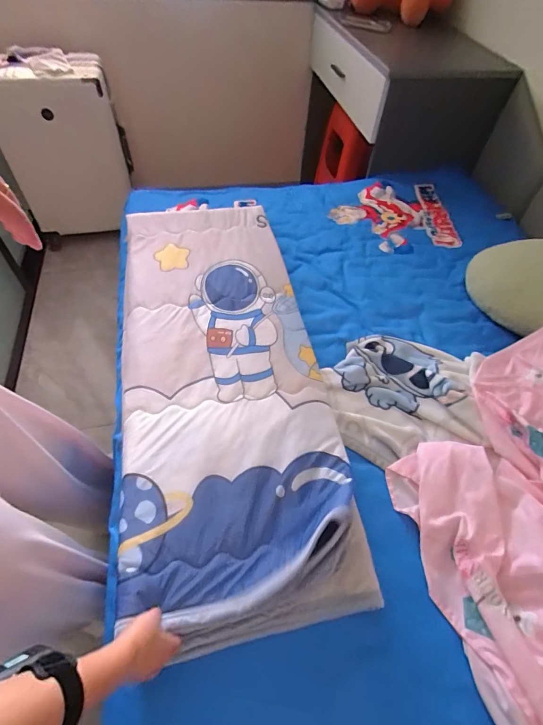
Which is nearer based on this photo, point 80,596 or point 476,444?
point 80,596

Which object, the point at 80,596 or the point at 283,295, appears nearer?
the point at 80,596

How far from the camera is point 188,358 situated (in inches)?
28.80

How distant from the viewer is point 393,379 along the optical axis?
2.495 feet

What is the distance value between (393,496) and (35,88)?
141.4 cm

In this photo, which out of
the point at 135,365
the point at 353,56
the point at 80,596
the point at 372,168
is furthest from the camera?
the point at 372,168

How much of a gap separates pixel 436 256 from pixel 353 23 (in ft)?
2.399

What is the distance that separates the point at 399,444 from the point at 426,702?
0.354m

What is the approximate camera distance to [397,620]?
539mm

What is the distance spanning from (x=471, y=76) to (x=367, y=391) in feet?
2.805

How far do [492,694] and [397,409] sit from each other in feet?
1.366

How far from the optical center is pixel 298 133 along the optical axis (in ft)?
5.097

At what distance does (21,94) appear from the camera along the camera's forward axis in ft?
3.527

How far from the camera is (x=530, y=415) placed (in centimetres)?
64.6

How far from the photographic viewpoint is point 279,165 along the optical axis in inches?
68.90

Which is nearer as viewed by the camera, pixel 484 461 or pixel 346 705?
pixel 346 705

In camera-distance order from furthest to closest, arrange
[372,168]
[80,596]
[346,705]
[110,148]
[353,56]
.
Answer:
[372,168] → [110,148] → [353,56] → [80,596] → [346,705]

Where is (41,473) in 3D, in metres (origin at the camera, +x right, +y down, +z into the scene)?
(-0.339, 0.163, 0.553)

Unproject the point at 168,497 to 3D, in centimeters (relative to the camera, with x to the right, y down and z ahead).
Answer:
(-15.9, 20.9, 58.1)

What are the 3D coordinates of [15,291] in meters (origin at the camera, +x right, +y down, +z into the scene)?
(-0.828, -0.229, 1.214)

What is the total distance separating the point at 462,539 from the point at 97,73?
145.4 centimetres

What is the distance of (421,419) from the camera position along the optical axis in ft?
2.344

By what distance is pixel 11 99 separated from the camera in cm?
108.3
